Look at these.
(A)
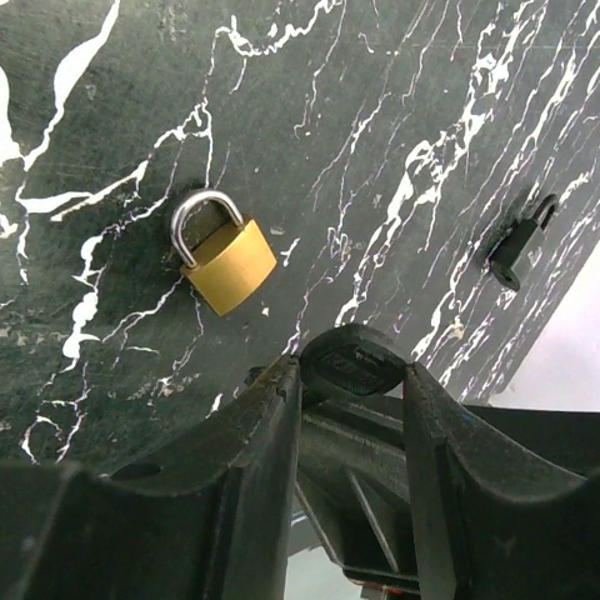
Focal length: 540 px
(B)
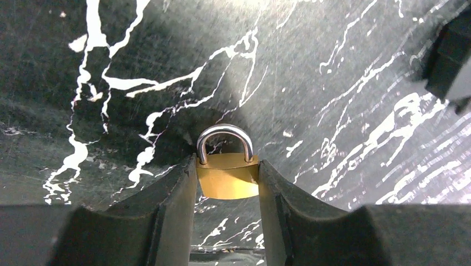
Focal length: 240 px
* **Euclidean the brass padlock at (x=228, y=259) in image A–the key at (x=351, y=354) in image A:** 10.3 cm
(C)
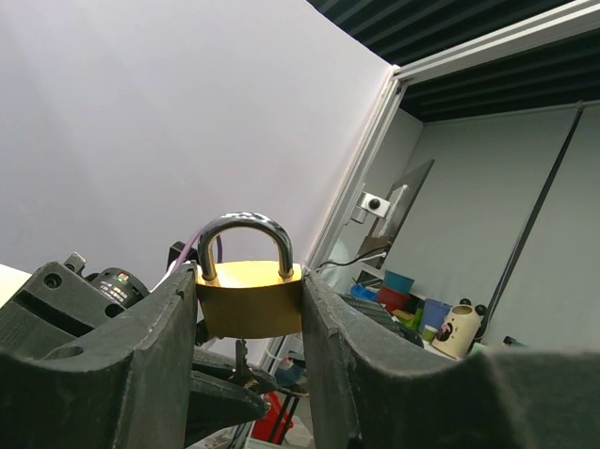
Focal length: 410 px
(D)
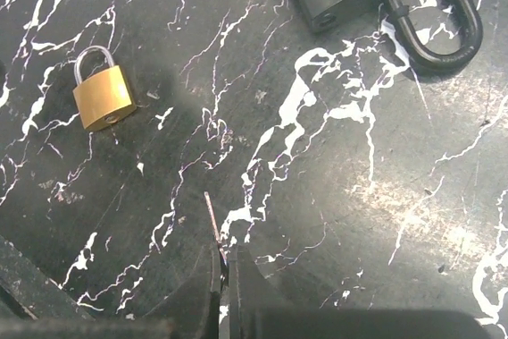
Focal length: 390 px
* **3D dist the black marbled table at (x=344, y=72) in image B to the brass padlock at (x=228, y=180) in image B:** 9.5 cm
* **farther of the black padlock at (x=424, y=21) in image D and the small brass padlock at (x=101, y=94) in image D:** the small brass padlock
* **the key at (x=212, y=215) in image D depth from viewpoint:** 23.0 cm
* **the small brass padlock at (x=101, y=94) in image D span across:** 3.6 cm
